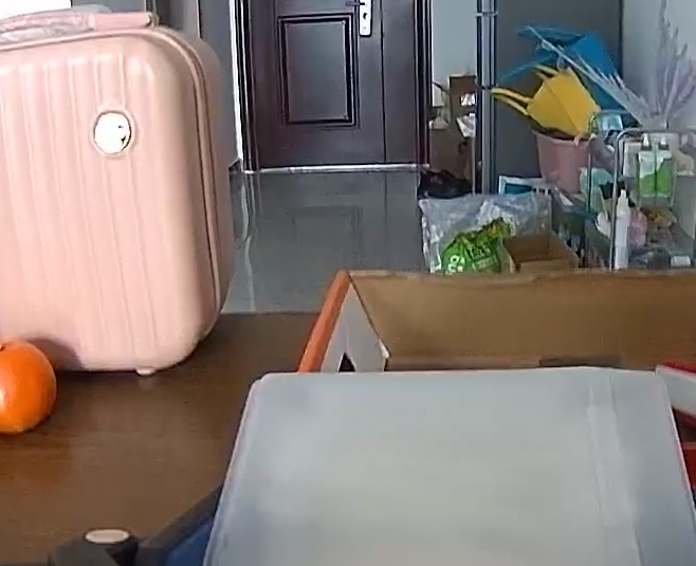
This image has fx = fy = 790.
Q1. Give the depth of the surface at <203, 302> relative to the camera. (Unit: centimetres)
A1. 54.1 centimetres or so.

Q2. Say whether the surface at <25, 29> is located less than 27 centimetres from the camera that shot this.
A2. no

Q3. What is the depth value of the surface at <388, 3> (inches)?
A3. Around 178.4 inches.

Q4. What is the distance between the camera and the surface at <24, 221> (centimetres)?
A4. That's 50.7 centimetres.

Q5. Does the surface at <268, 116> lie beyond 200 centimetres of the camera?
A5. yes

